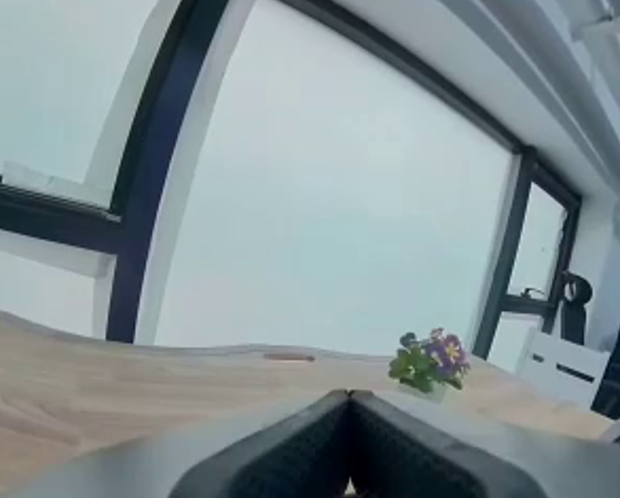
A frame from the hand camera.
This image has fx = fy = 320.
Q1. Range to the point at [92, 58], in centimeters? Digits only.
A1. 69.7

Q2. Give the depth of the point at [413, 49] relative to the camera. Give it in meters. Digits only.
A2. 1.039

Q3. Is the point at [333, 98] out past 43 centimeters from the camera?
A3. Yep.

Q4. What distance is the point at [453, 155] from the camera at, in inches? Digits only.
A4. 51.9

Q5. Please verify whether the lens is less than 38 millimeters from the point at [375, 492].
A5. Nope.

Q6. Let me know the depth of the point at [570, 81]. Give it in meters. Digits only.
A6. 1.095

